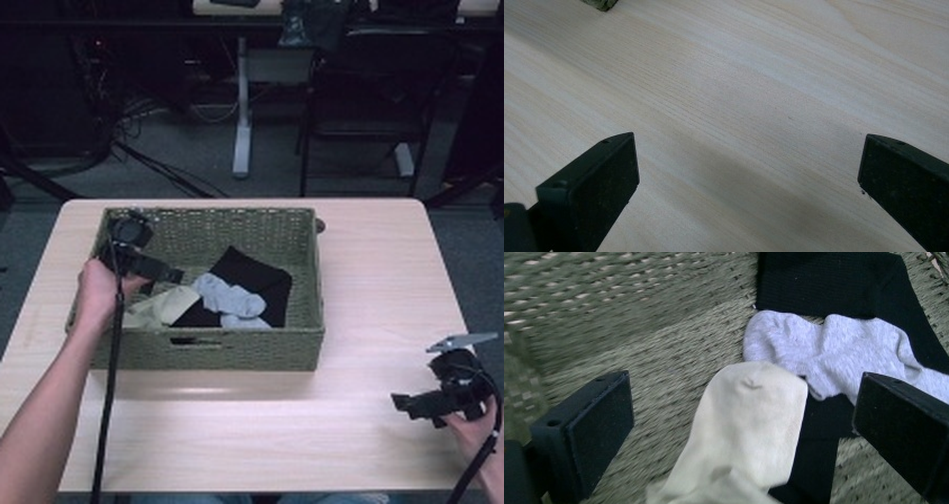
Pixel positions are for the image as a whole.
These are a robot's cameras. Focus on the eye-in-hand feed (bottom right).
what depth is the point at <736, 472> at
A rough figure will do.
16 cm
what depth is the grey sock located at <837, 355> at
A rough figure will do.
19 cm
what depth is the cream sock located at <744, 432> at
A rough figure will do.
17 cm
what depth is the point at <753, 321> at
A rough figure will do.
20 cm
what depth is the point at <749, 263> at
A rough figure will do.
23 cm
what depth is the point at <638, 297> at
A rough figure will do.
21 cm
